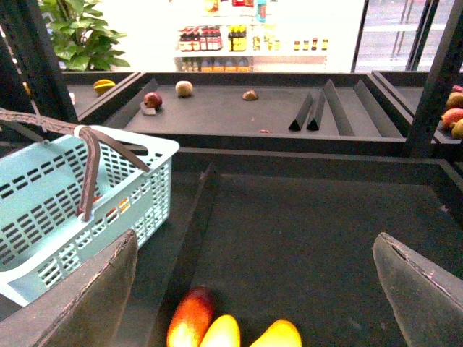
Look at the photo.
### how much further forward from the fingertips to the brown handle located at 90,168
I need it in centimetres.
About 26.4 centimeters.

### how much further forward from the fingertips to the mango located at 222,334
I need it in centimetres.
About 17.0 centimeters.

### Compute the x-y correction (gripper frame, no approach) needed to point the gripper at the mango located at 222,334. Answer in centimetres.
2.2 centimeters left, then 33.8 centimeters down.

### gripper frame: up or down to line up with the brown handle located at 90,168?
Down.

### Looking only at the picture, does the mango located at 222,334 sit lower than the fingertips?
Yes.

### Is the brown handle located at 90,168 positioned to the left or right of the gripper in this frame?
Left.

